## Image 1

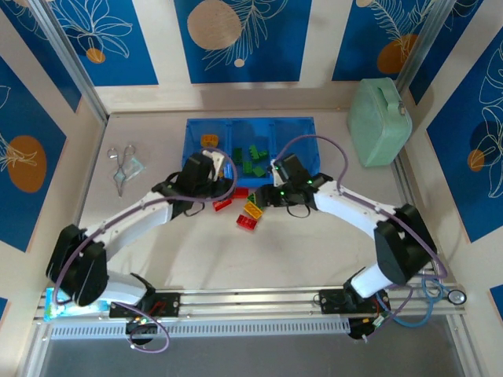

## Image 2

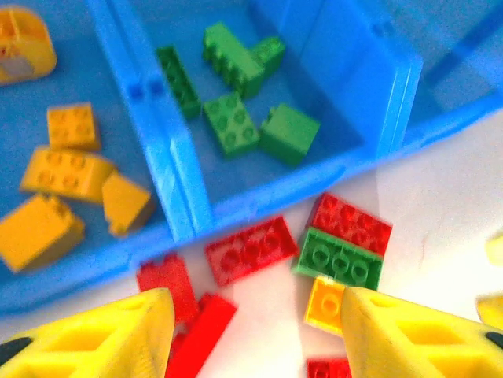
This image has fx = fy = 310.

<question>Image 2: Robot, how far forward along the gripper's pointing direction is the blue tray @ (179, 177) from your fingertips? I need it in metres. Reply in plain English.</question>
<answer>0.072 meters.</answer>
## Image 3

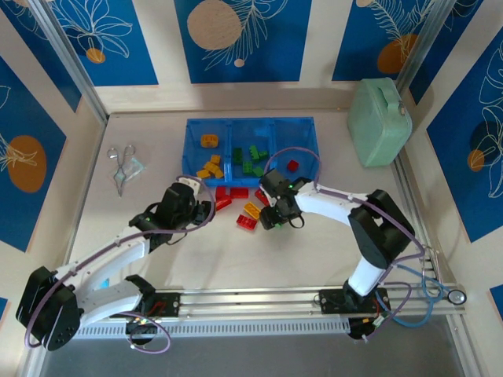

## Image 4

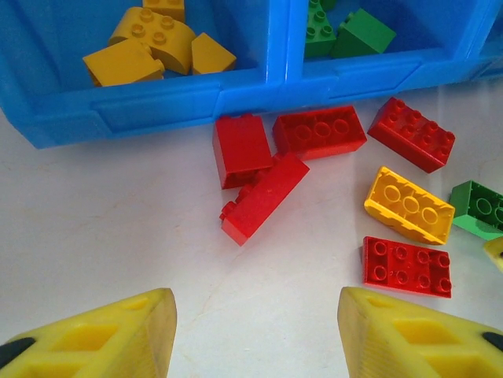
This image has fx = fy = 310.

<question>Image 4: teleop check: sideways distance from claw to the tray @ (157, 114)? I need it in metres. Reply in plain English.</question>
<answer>Maybe 0.058 meters to the left.</answer>
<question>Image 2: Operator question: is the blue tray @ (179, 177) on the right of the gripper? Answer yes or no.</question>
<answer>No</answer>
